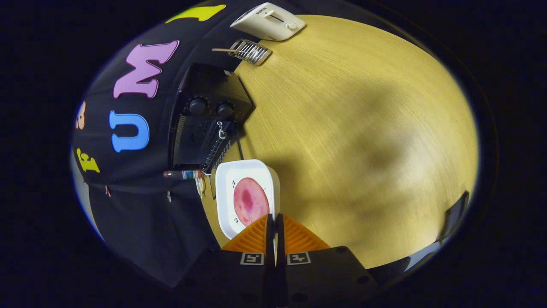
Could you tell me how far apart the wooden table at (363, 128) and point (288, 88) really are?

Approximately 6.6 inches.

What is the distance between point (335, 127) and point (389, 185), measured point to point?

4.7 inches

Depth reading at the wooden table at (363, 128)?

Approximately 6.0 inches.

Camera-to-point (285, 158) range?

Around 9.6 inches.

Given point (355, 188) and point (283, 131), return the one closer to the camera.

Point (355, 188) is nearer the lens.

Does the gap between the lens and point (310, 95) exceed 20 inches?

no

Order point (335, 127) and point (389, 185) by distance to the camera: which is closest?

Closer: point (389, 185)

